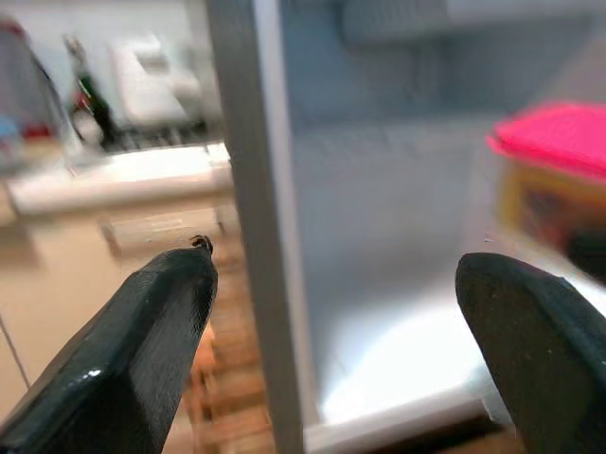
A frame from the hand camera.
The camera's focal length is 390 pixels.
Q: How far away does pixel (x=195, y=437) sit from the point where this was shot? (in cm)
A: 34.6
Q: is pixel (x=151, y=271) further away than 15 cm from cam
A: No
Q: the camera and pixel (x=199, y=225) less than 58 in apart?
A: Yes
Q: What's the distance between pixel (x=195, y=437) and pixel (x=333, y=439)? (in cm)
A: 13.4
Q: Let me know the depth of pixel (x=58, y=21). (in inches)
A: 36.7
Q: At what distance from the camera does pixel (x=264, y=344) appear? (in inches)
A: 10.0
